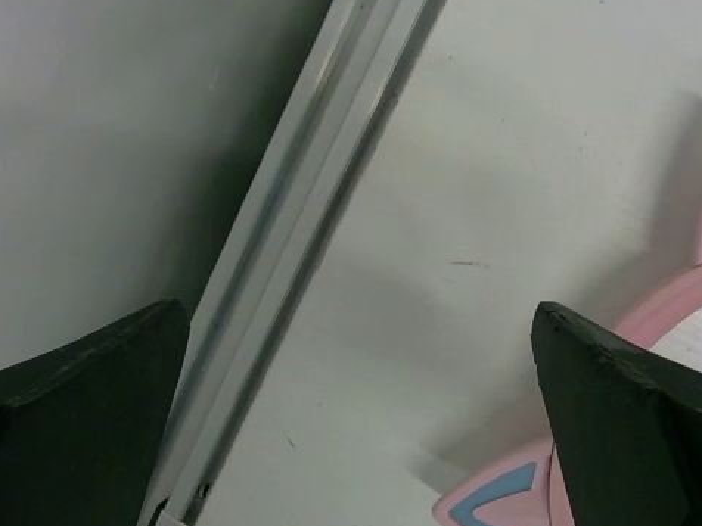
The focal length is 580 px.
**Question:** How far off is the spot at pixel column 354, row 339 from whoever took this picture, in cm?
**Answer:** ~23.3 cm

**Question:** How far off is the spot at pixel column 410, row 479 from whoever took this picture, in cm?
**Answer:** ~23.2 cm

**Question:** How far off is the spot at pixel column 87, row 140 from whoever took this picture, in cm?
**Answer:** ~24.2 cm

